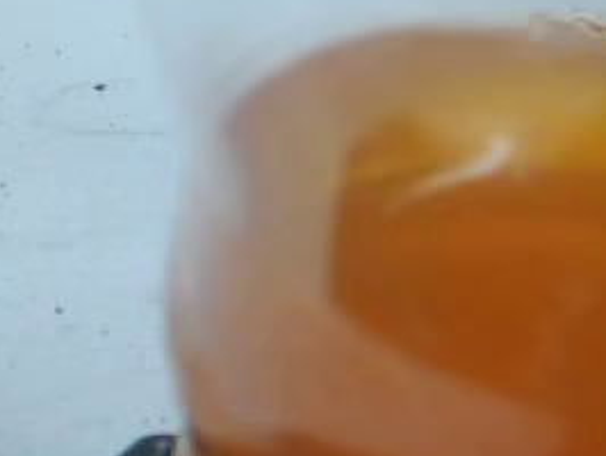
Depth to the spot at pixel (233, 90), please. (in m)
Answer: 0.271 m
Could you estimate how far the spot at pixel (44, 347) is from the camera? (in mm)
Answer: 212 mm
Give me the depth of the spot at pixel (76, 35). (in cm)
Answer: 28.6 cm
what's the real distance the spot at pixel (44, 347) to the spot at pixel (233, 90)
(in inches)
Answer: 3.4 in
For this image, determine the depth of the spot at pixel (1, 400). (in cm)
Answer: 20.2 cm
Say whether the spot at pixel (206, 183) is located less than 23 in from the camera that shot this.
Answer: Yes
